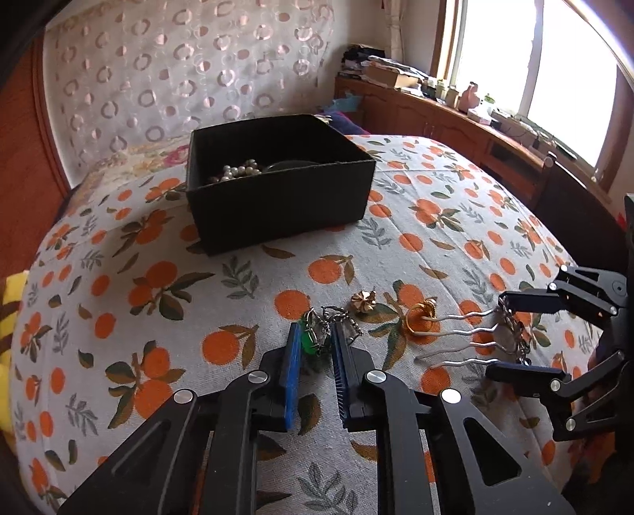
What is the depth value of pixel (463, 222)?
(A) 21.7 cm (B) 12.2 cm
A
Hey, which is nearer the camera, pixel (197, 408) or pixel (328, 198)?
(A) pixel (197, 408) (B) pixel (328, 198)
A
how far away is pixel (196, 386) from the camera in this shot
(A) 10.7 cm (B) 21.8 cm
A
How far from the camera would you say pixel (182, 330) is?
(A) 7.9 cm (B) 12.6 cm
B
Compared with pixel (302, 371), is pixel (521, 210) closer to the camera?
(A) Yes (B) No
B
